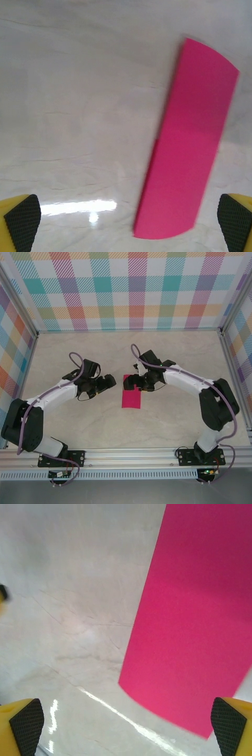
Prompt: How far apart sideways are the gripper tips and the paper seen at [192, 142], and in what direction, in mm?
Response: right by 71

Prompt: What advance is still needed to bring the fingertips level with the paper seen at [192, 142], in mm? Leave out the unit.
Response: 124

